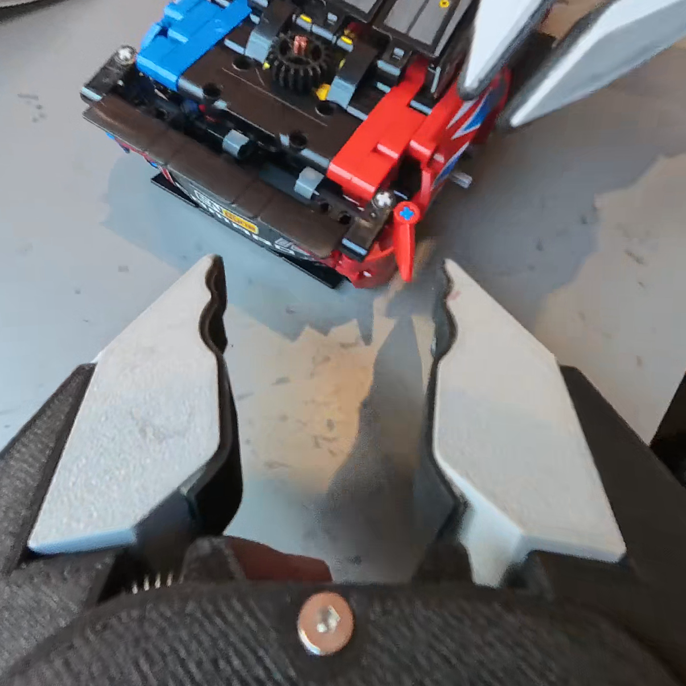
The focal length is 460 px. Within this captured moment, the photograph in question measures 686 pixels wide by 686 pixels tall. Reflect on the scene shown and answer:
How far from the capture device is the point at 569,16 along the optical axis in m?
0.245

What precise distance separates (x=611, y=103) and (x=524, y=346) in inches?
8.13

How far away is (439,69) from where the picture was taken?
0.462 ft

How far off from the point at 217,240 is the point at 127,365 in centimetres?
10.0

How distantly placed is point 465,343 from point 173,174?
10.4cm

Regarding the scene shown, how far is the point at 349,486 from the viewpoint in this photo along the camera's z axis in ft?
0.515

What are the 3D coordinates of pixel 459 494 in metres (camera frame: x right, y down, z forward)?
(0.017, 0.022, 0.070)

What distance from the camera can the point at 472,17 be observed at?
0.146 meters

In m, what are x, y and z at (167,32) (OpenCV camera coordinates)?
(-0.061, -0.108, 0.147)

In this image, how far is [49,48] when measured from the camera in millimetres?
196

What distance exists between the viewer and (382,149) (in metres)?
0.140

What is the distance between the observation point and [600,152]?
21.6 centimetres

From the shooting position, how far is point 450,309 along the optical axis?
4.18 inches

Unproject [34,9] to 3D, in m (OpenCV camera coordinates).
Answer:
(-0.148, -0.160, 0.202)

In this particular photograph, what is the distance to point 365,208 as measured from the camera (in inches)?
5.38
